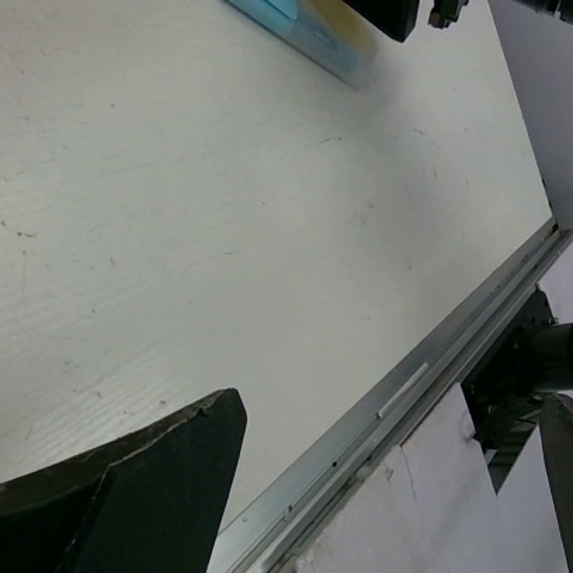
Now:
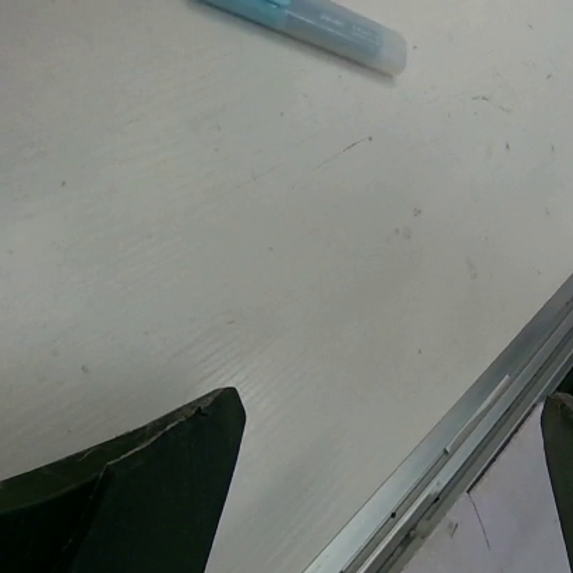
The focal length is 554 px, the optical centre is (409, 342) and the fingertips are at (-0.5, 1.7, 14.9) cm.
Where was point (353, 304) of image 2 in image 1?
[319, 266]
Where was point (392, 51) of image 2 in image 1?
[363, 71]
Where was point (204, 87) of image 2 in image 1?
[222, 65]
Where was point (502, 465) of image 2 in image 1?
[427, 427]
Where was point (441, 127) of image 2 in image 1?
[391, 144]
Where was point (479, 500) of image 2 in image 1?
[409, 454]
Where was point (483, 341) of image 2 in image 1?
[413, 325]
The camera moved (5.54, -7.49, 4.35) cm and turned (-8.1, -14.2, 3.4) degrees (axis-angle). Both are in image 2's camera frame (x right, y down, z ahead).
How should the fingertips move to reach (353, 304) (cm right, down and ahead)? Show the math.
In image 1: (319, 266)
Lens distortion: small
Corrected for the turn = (319, 266) rotated by (8.1, 14.2, -3.4) degrees = (450, 187)
Parallax in y = 187 - 304 = -117 px
Pixels from centre = 187 - 342 = -155 px
Depth = (focal length · move down - pixels from centre · move ahead) / parallax = (554 · (-7.49) - (-155) · 4.35) / (-117) = (-4149.46 - (-674.25)) / (-117) = -3475.21 / (-117) = 29.7 cm
Right of the camera = (x - centre x) · depth / focal length = (353 - 409) · 29.7 / 554 = -3.0 cm
Down from the camera = (y - centre y) · depth / focal length = (304 - 342) · 29.7 / 554 = -2.0 cm
From the fingertips = (right, down, depth) - fingertips = (-3.0, -2.0, 29.7) - (-0.5, 1.7, 14.9) = (-2.5, -3.7, 14.8) cm
Between the fingers? no
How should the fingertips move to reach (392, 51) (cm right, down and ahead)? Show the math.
In image 1: (363, 71)
Lens distortion: small
Corrected for the turn = (363, 71) rotated by (8.1, 14.2, -3.4) degrees = (483, -37)
Parallax in x = 483 - 392 = 91 px
Pixels from centre = 483 - 409 = 74 px
Depth = (focal length · move right - pixels from centre · move ahead) / parallax = (554 · 5.54 - 74 · 4.35) / 91 = (3069.16 - 321.9) / 91 = 2747.26 / 91 = 30.2 cm
Right of the camera ≈ -0.9 cm
Down from the camera ≈ -16.1 cm
From the fingertips = (right, down, depth) - fingertips = (-0.9, -16.1, 30.2) - (-0.5, 1.7, 14.9) = (-0.4, -17.8, 15.3) cm
Between the fingers? no
